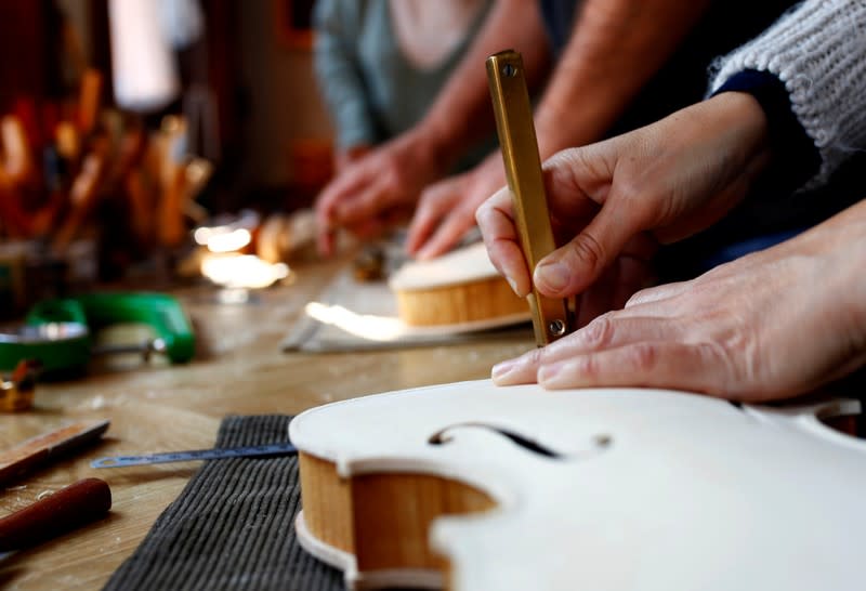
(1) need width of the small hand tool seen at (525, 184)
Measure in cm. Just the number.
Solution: 1.4
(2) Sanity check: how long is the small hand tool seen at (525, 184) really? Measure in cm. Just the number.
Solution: 12.3
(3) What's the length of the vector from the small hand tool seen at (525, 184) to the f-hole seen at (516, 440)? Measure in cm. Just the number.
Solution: 13.2
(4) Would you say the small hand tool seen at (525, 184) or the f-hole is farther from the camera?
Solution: small hand tool
